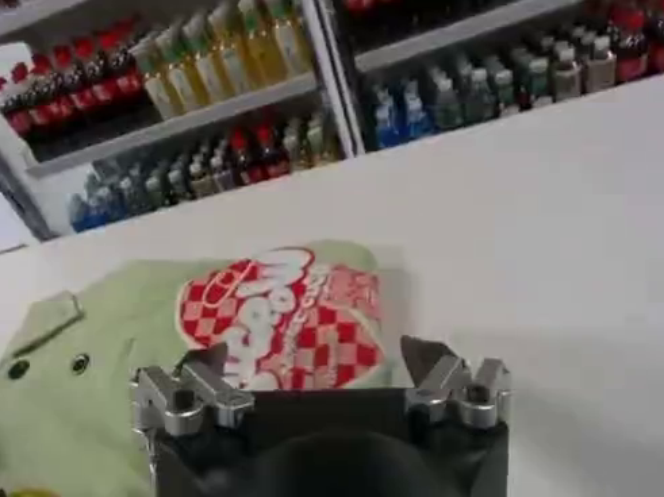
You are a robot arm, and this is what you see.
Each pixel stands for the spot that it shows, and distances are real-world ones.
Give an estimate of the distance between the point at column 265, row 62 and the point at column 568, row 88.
74.1cm.
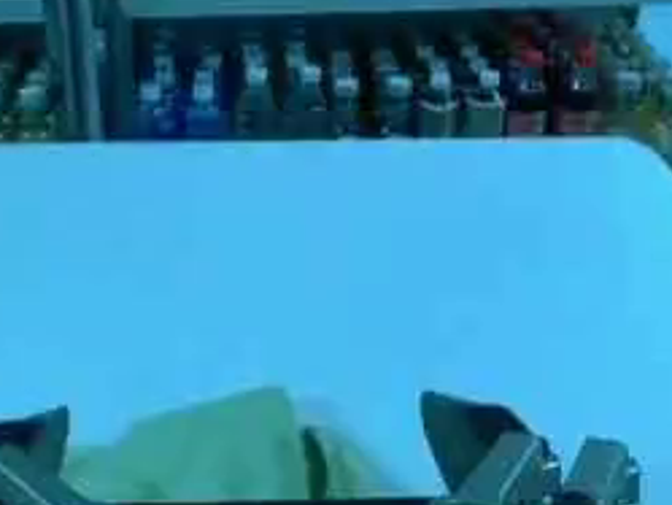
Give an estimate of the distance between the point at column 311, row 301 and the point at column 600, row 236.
19.1cm.
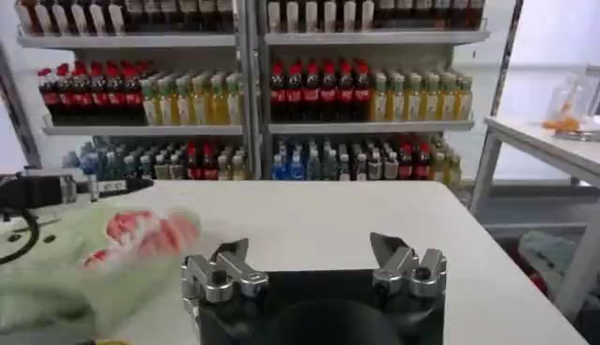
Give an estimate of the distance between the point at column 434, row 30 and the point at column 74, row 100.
154.2cm.
